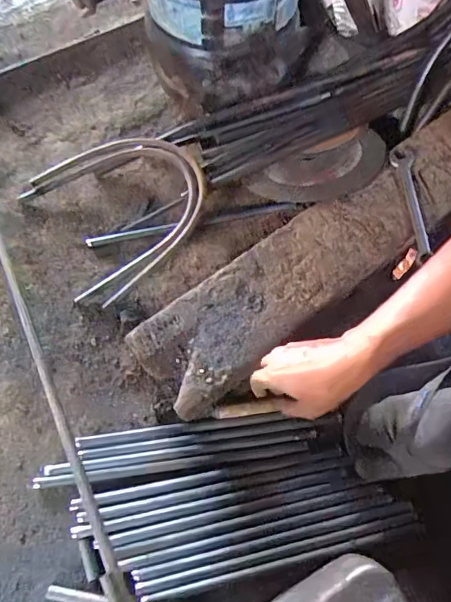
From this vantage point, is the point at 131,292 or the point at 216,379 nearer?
the point at 216,379

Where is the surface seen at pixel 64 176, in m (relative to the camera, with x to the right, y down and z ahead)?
(-0.248, -0.193, 0.698)

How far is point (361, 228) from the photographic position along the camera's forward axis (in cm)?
60.1

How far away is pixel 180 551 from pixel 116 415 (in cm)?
16.7

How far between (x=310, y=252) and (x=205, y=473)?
299 mm

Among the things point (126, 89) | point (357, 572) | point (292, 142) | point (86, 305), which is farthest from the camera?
point (126, 89)

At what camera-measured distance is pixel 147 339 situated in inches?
21.03

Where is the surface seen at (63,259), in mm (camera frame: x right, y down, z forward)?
(-232, -60, 647)

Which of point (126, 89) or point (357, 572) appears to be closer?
point (357, 572)

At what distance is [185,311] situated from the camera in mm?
548

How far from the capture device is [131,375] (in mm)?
568

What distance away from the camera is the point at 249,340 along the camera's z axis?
532 millimetres

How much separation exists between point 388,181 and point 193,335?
0.350 meters

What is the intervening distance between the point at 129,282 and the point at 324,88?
1.433ft

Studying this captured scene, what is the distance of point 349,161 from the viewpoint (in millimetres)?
651

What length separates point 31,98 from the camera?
0.779m

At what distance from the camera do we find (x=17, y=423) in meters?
0.541

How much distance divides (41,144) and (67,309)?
12.67 inches

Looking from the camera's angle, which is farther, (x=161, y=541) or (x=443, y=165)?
(x=443, y=165)

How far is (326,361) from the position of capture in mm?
461

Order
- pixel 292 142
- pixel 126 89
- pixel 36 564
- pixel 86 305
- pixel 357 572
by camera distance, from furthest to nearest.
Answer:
pixel 126 89
pixel 292 142
pixel 86 305
pixel 36 564
pixel 357 572

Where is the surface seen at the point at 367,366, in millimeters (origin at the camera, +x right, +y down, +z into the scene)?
(139, 63, 440)

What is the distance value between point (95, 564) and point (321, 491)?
9.92 inches
